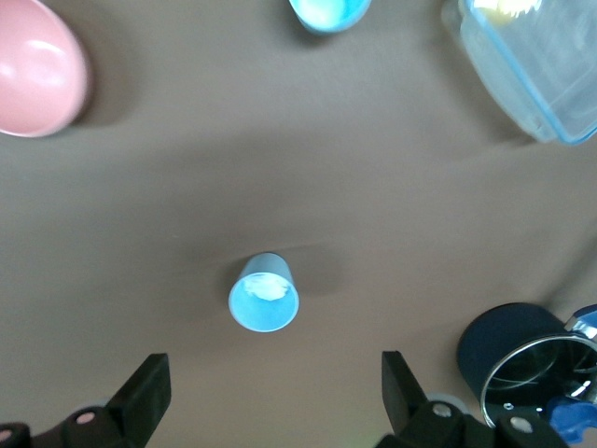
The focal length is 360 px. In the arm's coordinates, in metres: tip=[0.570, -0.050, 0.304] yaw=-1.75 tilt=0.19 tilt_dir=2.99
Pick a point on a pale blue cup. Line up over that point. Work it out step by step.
Pale blue cup: pixel (265, 294)
Going straight down, the gripper lands at: (287, 199)
Offset right in the image ~ -0.031 m
Offset up in the image ~ -0.119 m
Image right, in the arm's axes = (cos(yaw), sin(yaw)) = (cos(-1.75), sin(-1.75)) = (-0.178, -0.984)
Image up, in the arm's axes = (-sin(yaw), cos(yaw)) = (0.984, -0.178)
Move = offset right * image right + offset up * image up = -0.031 * (-0.178, -0.984) + (-0.119) * (0.984, -0.178) = (-0.112, 0.052) m
New position = tip + move = (0.570, -0.050) + (-0.112, 0.052) = (0.458, 0.002) m
Length of the move = sqrt((-0.112)**2 + 0.052**2) = 0.123 m
Lined up already (within 0.02 m)? 0.123 >= 0.02, so no
